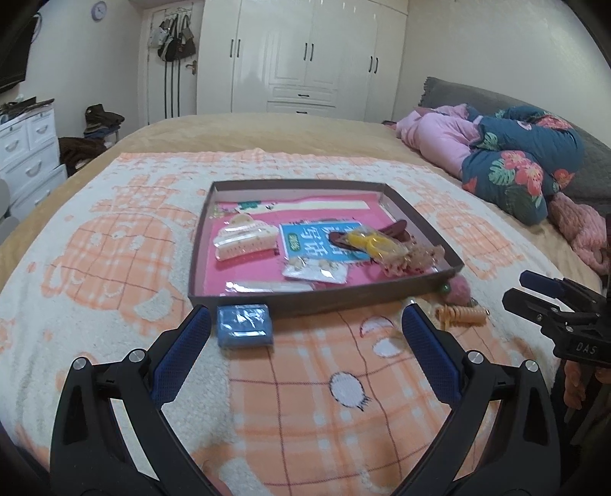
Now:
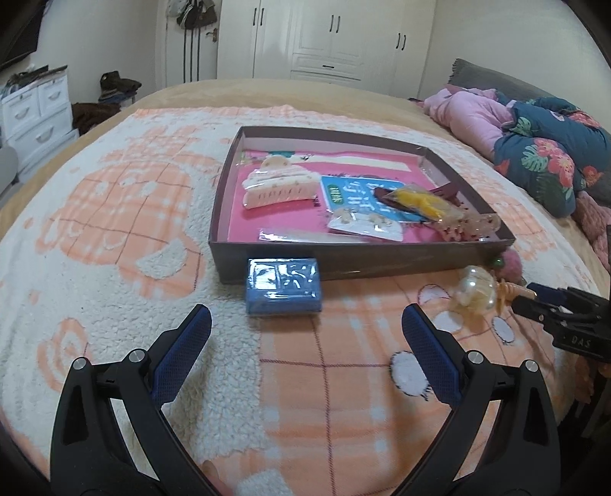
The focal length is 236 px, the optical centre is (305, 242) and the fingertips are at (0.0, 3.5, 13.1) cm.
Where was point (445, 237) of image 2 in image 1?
[387, 275]
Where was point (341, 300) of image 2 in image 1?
[292, 334]
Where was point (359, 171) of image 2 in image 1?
[319, 216]
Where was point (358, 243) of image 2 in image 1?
[303, 291]
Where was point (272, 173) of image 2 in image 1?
[238, 229]
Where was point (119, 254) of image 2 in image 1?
[119, 301]
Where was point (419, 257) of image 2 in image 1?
[360, 295]
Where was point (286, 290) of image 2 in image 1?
[245, 329]
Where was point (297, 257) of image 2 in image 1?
[254, 304]
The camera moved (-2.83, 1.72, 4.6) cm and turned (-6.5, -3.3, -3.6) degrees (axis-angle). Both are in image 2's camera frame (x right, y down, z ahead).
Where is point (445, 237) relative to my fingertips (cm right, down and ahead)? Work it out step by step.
Match in image 1: (387, 275)
Lens distortion: too large to triangulate
Estimated depth ≈ 19.3 cm
Right of the camera ≈ 13.2 cm
Down from the camera ≈ -0.5 cm
From the fingertips = (right, down, depth) − fingertips = (13.2, -0.5, 19.3) − (0.0, 3.5, 13.1) = (13.2, -4.0, 6.2) cm
Between the fingers? no
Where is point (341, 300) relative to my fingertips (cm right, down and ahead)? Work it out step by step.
Match in image 1: (292, 334)
Lens distortion: small
Corrected for the turn = (292, 334) rotated by (6.5, 3.3, 3.6) degrees = (301, 304)
Parallax in x = 301 − 341 = -40 px
Pixels from centre = 301 − 305 = -4 px
Depth = (focal length × move right − pixels from centre × move ahead) / parallax = (236 × (-2.83) − (-4) × 4.6) / (-40) = (-667.88 − (-18.4)) / (-40) = -649.48 / (-40) = 16.2 cm
Right of the camera ≈ 2.6 cm
Down from the camera ≈ 4.1 cm
From the fingertips = (right, down, depth) − fingertips = (2.6, 4.1, 16.2) − (0.0, 3.5, 13.1) = (2.6, 0.6, 3.1) cm
Between the fingers? no
